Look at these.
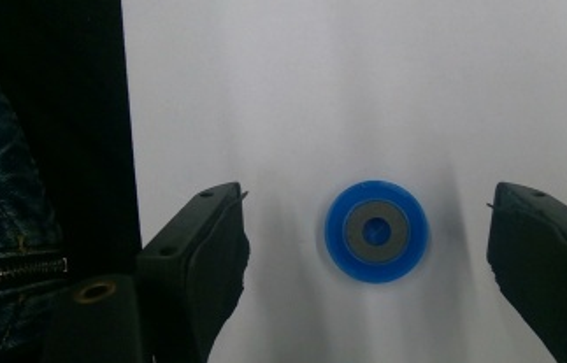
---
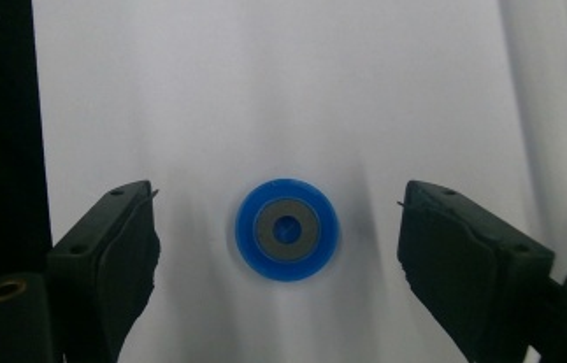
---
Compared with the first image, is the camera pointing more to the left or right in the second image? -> right
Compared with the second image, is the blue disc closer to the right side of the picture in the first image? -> yes
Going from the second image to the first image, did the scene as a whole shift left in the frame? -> no
